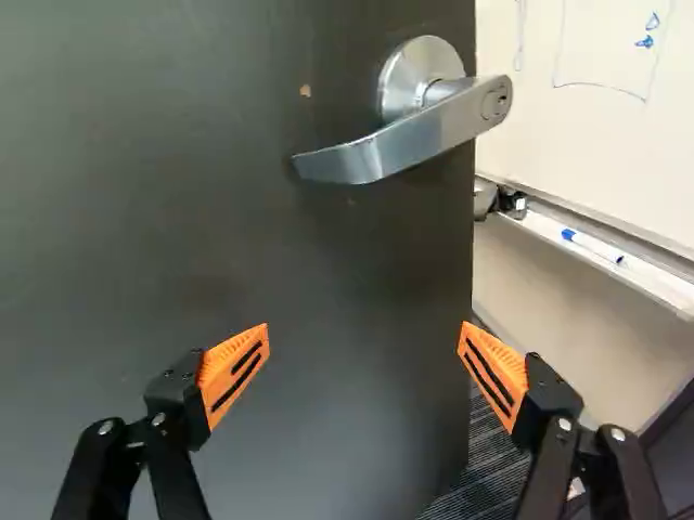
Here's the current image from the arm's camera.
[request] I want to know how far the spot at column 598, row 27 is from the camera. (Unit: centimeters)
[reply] approximately 40.1 cm
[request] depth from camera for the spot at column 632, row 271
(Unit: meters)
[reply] approximately 0.438 m
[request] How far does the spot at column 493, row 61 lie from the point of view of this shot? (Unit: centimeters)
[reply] approximately 62.0 cm
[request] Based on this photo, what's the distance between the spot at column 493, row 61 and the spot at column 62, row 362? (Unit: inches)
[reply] approximately 38.0 in
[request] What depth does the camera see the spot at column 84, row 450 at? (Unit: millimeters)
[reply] approximately 90 mm
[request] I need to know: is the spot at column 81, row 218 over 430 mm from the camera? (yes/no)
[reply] no
